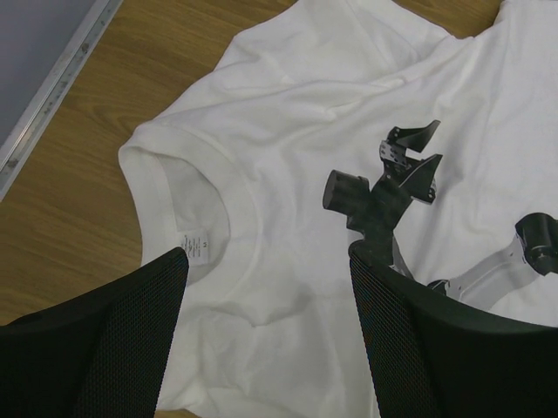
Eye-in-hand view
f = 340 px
The side-to-side move that centers the gripper on the white t-shirt @ (x=288, y=104) is 1.3 cm to the right.
Projected onto the approach axis, the distance from the fingertips to the ribbed collar @ (x=235, y=187) comes to 12.2 cm.
Depth-wise, along the approach, the small label @ (x=197, y=244) lies in front of the fingers by 7.9 cm.
Laterally, the ribbed collar @ (x=235, y=187) lies away from the gripper tips by 3.2 cm to the left.
Centering the tool tip on the small label @ (x=197, y=244) calls for a sideways translation of 6.2 cm to the left.
Projected onto the approach axis, the distance from the fingertips to the white t-shirt @ (x=288, y=104) comes to 19.1 cm.
